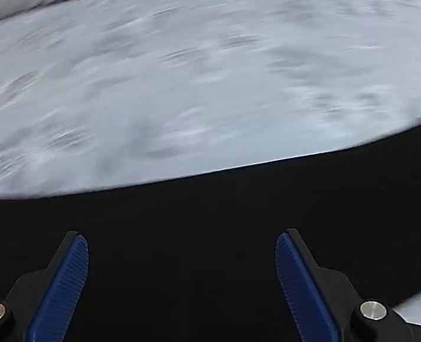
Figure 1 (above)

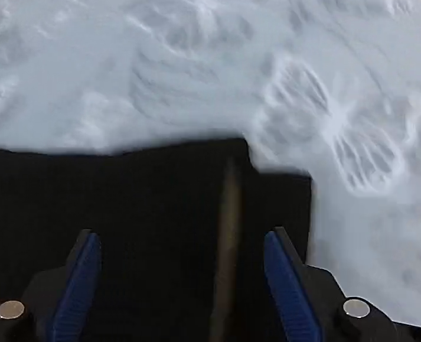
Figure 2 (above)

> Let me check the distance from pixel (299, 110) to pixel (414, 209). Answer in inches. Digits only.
3.9
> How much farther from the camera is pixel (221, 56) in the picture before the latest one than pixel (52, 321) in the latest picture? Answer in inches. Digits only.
15.8
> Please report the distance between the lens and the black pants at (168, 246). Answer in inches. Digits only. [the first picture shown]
10.9
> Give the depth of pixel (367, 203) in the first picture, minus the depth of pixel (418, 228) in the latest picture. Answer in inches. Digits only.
3.9
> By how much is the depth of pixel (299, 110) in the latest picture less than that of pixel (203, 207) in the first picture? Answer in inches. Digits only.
2.6
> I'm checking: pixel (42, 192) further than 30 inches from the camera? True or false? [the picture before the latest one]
False.
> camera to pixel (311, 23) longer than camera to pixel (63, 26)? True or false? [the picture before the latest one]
False.
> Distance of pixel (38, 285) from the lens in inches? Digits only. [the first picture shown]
3.4
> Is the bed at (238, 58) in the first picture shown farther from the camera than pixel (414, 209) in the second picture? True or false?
True.
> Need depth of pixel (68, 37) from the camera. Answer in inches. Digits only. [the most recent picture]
14.1
